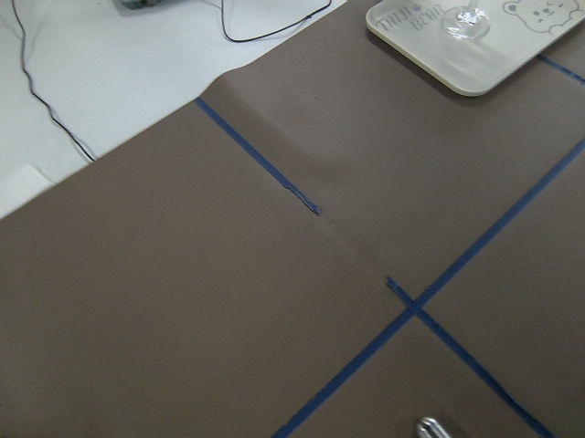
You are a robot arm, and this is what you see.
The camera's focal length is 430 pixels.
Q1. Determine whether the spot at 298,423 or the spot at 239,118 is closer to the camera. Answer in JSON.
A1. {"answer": "spot at 298,423"}

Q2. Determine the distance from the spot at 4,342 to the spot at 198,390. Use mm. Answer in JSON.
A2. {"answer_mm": 170}

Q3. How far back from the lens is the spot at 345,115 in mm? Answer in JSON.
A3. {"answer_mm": 477}

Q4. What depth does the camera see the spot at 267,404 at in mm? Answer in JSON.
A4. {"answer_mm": 350}

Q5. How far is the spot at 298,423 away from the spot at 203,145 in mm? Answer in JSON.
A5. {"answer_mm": 284}

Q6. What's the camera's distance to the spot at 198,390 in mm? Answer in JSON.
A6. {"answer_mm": 351}

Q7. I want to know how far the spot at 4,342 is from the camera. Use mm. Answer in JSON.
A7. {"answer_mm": 357}

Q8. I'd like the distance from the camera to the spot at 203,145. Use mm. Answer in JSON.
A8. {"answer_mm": 449}

